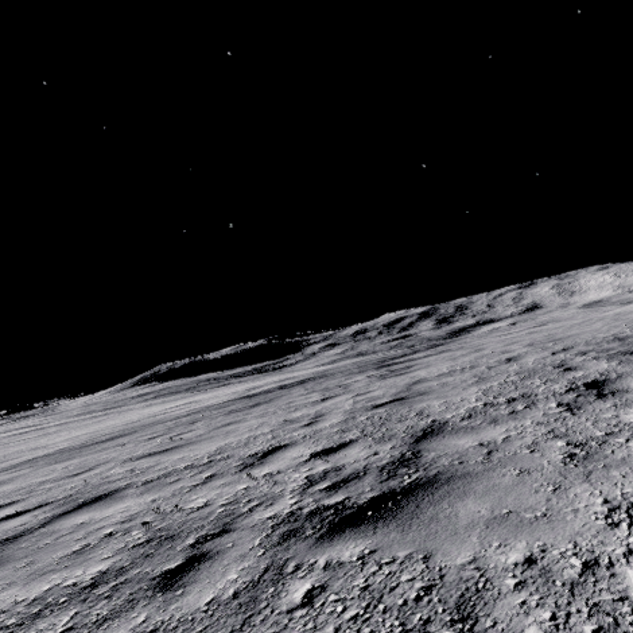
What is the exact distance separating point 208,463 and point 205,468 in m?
0.20

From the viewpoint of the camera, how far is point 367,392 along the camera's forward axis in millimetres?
9137

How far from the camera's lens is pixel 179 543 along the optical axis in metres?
3.44

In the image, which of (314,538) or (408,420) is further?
(408,420)

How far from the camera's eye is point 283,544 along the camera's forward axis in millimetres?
2954

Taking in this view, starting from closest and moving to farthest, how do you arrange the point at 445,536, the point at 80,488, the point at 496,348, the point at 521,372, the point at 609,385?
the point at 445,536 < the point at 609,385 < the point at 80,488 < the point at 521,372 < the point at 496,348

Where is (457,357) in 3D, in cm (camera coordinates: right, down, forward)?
(405, 122, 1198)

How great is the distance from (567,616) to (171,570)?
2.46 meters

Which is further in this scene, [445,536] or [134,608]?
[134,608]

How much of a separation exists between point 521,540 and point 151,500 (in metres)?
3.98

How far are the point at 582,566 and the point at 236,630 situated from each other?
1.71 meters

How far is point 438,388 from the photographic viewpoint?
24.2 feet

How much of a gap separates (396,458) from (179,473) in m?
3.14

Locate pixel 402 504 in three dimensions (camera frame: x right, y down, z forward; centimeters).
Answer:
(63, 137, 307)

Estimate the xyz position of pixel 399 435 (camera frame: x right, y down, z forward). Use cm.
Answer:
(98, 140, 493)

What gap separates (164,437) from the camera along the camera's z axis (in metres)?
10.0

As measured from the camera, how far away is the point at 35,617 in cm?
290

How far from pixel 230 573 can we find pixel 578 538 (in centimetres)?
205

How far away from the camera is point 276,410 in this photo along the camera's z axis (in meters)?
9.96

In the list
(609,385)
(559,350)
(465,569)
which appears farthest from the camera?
(559,350)

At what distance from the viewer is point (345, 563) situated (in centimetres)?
252

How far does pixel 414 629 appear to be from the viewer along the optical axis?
1.86 m

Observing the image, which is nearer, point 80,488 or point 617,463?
point 617,463
